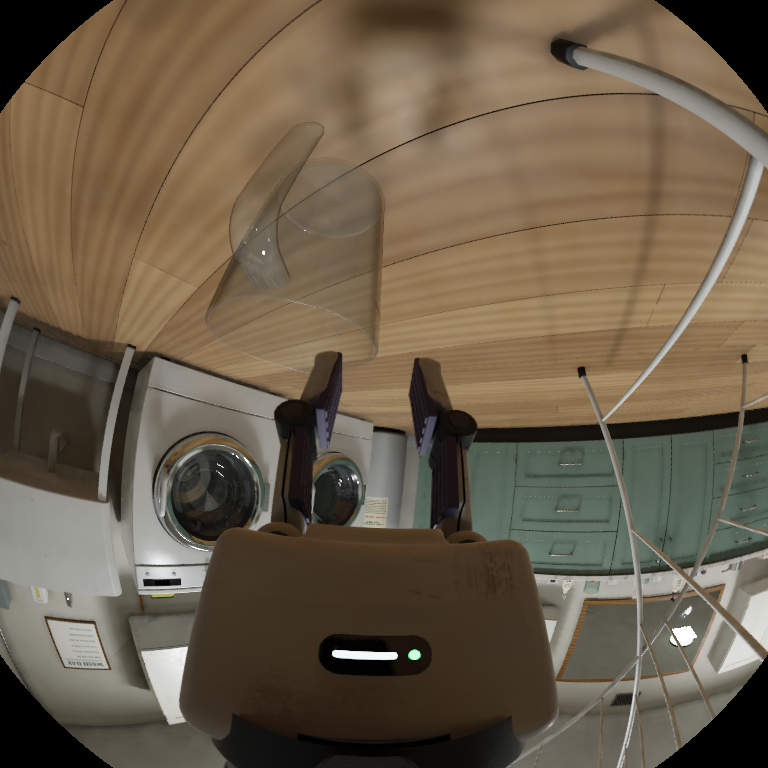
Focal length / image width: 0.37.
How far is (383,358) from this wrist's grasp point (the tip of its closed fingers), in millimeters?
489

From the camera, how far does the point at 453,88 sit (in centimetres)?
10.5

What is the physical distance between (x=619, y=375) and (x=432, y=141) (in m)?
0.684

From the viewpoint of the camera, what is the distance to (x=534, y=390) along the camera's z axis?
739 mm

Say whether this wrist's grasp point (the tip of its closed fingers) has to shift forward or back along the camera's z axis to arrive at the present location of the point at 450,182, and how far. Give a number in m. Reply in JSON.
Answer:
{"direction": "forward", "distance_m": 0.051}

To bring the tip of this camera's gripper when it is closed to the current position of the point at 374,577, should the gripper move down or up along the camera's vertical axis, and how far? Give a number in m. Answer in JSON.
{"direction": "down", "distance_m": 0.033}

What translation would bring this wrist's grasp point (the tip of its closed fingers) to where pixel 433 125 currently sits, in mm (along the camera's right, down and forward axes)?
(38, -184, 1)

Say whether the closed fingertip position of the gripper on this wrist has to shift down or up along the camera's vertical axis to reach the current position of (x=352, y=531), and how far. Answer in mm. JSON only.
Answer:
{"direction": "down", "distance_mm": 30}

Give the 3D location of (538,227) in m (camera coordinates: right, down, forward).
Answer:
(0.147, -0.149, 0.214)

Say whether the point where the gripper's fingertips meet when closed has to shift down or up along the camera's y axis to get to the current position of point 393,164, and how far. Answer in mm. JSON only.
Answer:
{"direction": "up", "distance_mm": 176}

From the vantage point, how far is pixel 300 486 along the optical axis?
76 mm

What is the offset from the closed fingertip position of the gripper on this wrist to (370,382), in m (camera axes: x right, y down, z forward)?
(-0.036, -0.008, 0.696)

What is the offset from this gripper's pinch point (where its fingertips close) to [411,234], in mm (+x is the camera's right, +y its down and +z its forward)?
(31, -153, 120)

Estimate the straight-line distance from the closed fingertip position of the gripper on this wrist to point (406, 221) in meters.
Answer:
0.190

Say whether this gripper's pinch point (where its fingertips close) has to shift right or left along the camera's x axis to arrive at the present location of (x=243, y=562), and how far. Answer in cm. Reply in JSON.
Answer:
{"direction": "left", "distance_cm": 2.4}

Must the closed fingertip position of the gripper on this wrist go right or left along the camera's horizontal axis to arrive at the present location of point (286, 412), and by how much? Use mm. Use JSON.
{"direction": "left", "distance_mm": 32}

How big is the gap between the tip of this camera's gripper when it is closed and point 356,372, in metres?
0.615

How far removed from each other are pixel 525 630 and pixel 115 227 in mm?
478

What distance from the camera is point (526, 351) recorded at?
19.43 inches

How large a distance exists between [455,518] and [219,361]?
873 mm
